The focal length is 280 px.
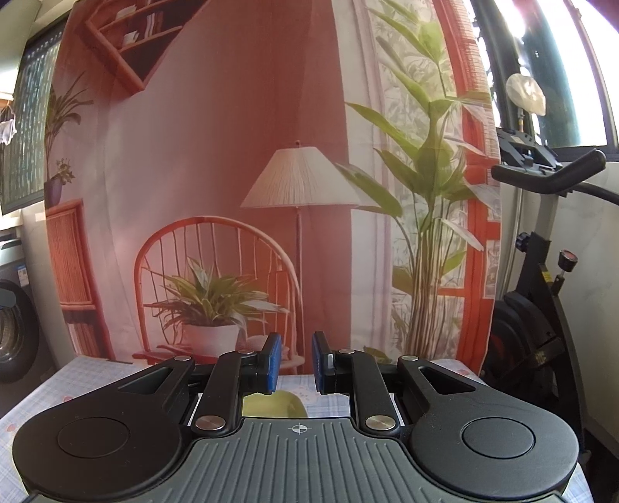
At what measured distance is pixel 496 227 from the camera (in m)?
0.579

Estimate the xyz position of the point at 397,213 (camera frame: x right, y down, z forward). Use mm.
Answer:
(218, -123, 585)

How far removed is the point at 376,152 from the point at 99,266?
2.383 feet

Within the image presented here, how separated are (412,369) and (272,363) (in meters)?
0.049

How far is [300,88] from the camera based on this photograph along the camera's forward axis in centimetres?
52.2

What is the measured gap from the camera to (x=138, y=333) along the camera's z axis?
2.232 ft

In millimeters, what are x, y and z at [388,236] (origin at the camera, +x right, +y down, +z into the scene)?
(200, -73, 599)

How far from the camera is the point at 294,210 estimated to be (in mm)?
587

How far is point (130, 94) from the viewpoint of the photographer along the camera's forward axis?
0.524 metres

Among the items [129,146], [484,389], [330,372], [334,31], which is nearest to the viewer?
[484,389]

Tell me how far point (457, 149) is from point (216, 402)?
0.683 meters

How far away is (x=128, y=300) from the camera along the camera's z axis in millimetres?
654

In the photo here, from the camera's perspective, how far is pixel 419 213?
0.582 metres

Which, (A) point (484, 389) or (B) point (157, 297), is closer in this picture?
(A) point (484, 389)

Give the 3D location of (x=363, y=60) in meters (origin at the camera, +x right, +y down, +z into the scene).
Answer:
(0.148, -0.460, 0.499)

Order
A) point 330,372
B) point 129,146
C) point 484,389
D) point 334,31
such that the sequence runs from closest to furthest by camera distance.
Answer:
point 484,389
point 330,372
point 334,31
point 129,146

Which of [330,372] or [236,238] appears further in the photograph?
[236,238]

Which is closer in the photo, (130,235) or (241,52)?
(241,52)

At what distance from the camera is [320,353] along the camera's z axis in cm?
10.6

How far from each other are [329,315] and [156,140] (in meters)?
0.569

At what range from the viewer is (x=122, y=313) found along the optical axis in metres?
0.665

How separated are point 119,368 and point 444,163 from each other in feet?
2.905

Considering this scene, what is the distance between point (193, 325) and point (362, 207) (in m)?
0.472
